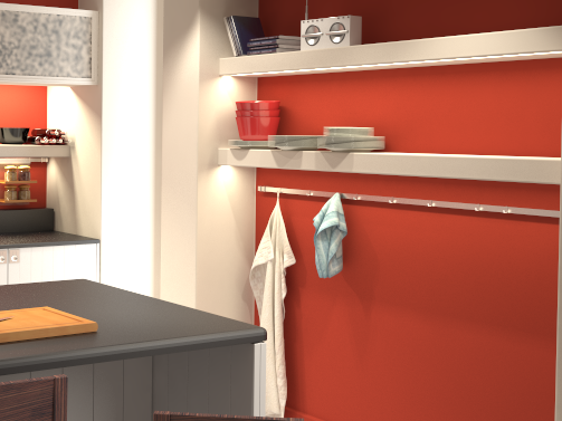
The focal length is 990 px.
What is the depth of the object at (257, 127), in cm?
576.1
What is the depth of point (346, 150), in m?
5.075
